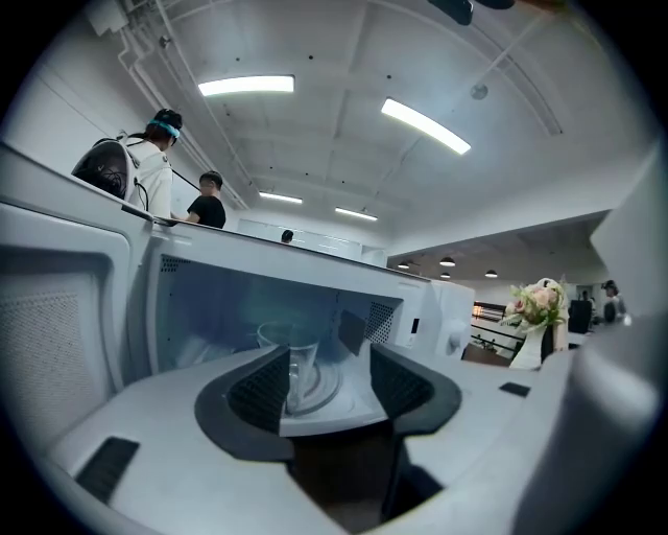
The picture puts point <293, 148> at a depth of 3.2m.
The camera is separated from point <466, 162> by 2.3m.
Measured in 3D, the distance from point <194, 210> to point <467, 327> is 1.7m.
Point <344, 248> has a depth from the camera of 5.5m.
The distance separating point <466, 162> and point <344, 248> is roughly 4.2m.
